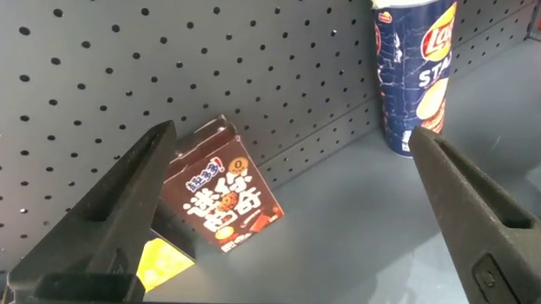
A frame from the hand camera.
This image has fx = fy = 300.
Question: Along the viewing direction, how far away is the spot at (304, 217)?
(a) 0.188 meters
(b) 0.373 meters
(c) 1.477 meters
(d) 0.742 meters
Answer: (b)

Question: Quick one: depth of the spot at (287, 295)?
(a) 0.318 meters
(b) 0.671 meters
Answer: (a)

Question: Quick one: depth of the spot at (44, 212)?
(a) 0.288 meters
(b) 0.590 meters
Answer: (a)

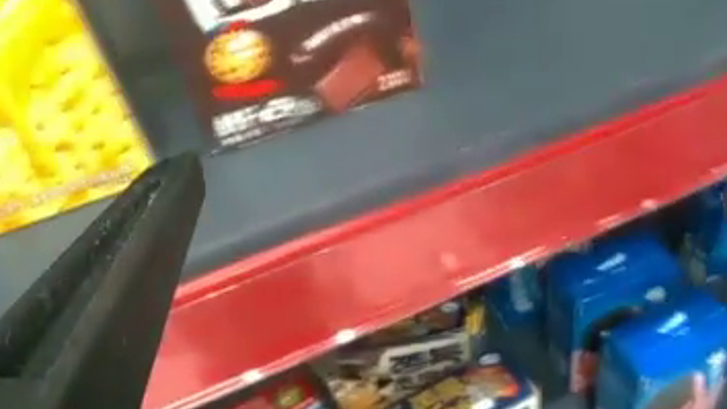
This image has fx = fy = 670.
Question: Along the viewing direction, how far away is the spot at (331, 403)?
(a) 0.530 meters
(b) 0.304 meters
(c) 0.174 meters
Answer: (a)

Question: Quick one: depth of the spot at (647, 66)?
(a) 0.485 meters
(b) 0.155 meters
(c) 0.274 meters
Answer: (c)

Question: Quick one: depth of the spot at (354, 235)?
(a) 0.235 meters
(b) 0.351 meters
Answer: (a)

